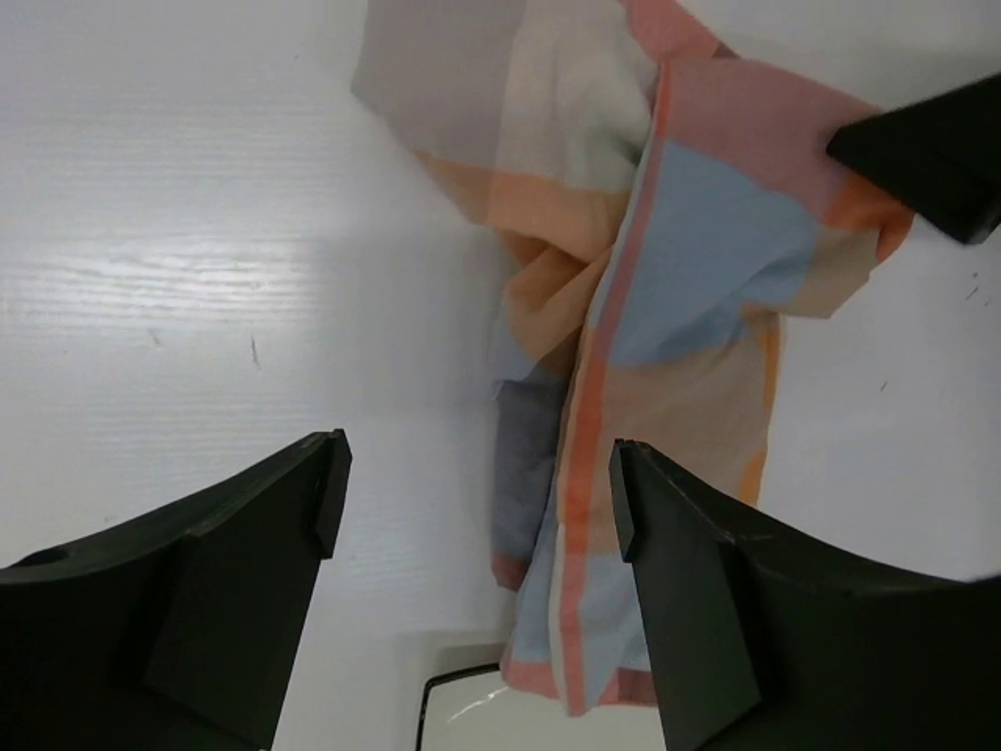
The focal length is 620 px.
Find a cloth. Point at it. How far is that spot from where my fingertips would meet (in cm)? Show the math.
Where the fingertips would meet: at (475, 450), depth ~ 14.9 cm
Cloth: at (662, 194), depth ~ 26.4 cm
Forward = object depth - fingertip depth = 26.4 - 14.9 = 11.5 cm
Right of the fingertips ~ 7.6 cm
Down from the fingertips ~ -9.7 cm
Straight-line distance = sqrt(forward**2 + right**2 + down**2) = sqrt(11.5**2 + 7.6**2 + (-9.7)**2) = 16.9 cm
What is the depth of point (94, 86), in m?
0.27
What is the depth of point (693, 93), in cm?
27.5
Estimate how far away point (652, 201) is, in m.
0.26
